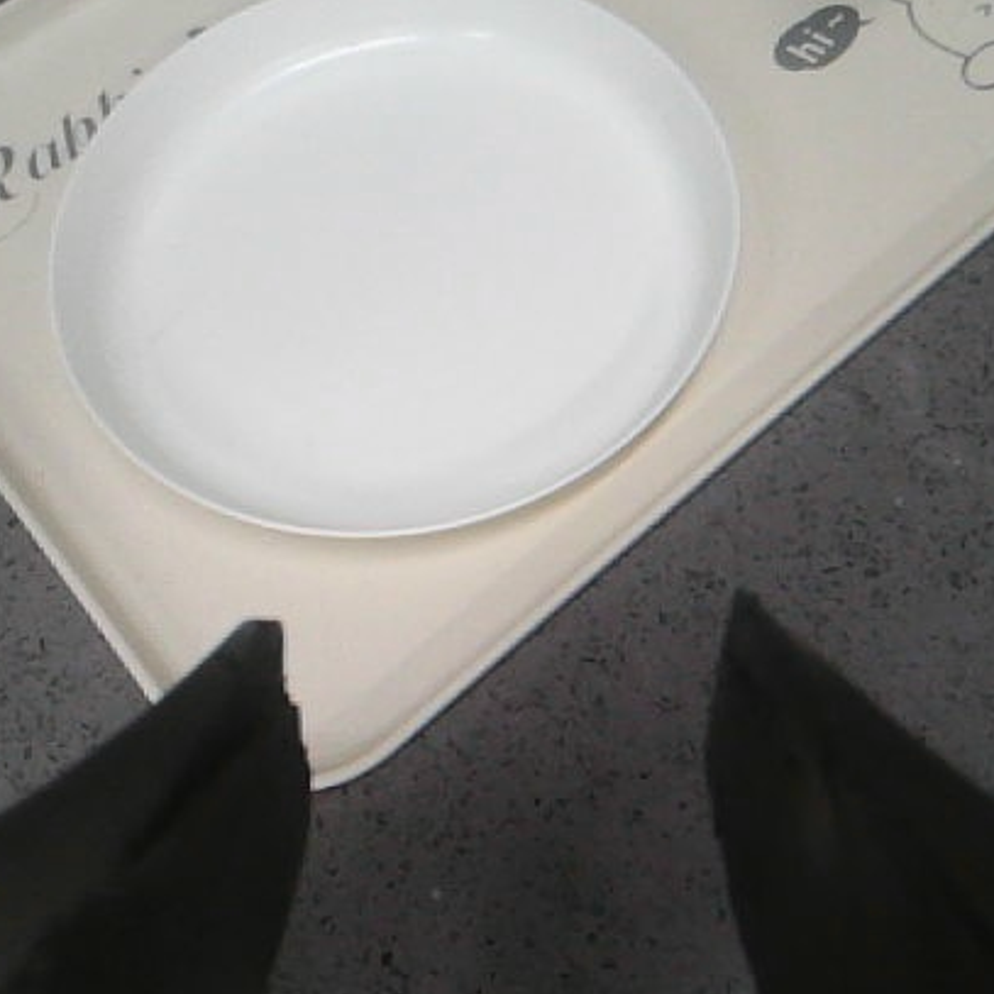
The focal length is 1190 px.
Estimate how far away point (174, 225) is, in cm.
34.7
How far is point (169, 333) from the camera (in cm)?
33.1
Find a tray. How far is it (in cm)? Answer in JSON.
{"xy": [902, 64], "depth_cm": 35.4}
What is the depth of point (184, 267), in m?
0.34
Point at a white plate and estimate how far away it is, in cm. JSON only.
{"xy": [399, 243], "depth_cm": 33.9}
